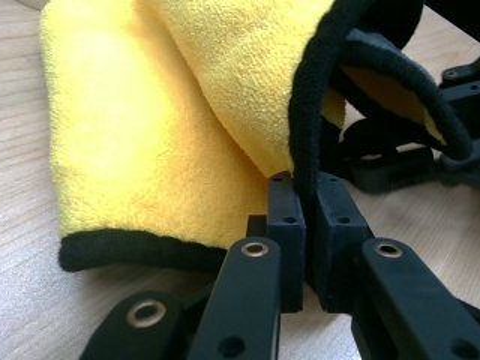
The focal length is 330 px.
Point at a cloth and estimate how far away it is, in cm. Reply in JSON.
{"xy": [143, 155], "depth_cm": 10.2}
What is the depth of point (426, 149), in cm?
15.9
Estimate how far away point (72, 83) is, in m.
0.110
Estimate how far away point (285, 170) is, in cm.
10.7
